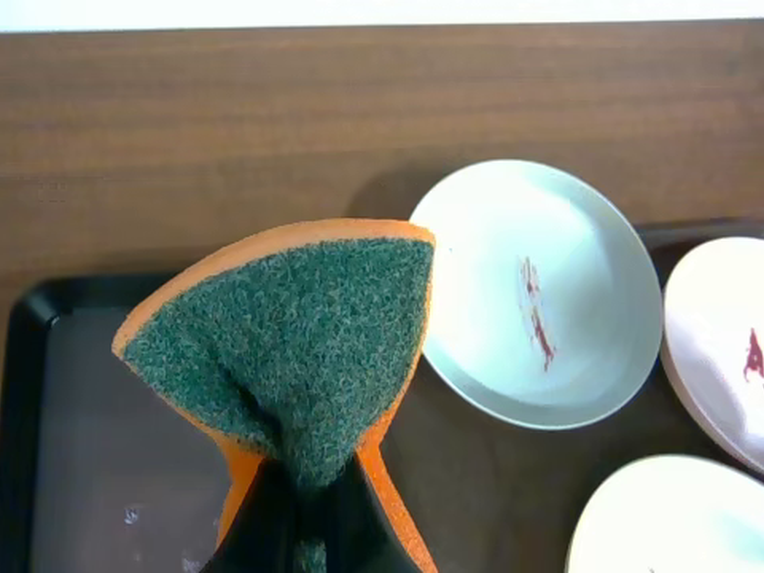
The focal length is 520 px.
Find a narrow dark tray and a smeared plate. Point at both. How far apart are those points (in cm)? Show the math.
Narrow dark tray: at (109, 471), depth ≈ 29.3 cm
Smeared plate: at (546, 295), depth ≈ 36.6 cm
Difference across the image ≈ 29.8 cm
Depth difference = 36.6 - 29.3 = 7.3 cm
Straight-line distance = sqrt(difference across the image^2 + depth difference^2) = sqrt(29.8^2 + 7.3^2) = 30.7 cm
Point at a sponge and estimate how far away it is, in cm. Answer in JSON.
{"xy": [274, 339], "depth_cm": 8.0}
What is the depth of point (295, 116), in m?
0.429
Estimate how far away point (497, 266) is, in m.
0.368
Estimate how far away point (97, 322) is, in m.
0.329
